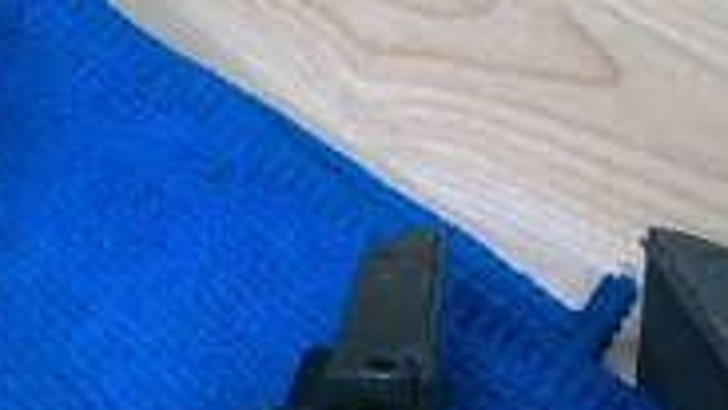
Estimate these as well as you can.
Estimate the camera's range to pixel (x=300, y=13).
about 0.151m

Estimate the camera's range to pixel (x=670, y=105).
about 0.126m

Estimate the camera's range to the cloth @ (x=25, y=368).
about 0.106m

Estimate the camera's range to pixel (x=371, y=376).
about 0.068m

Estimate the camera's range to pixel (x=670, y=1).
about 0.135m

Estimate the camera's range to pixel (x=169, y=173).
about 0.119m

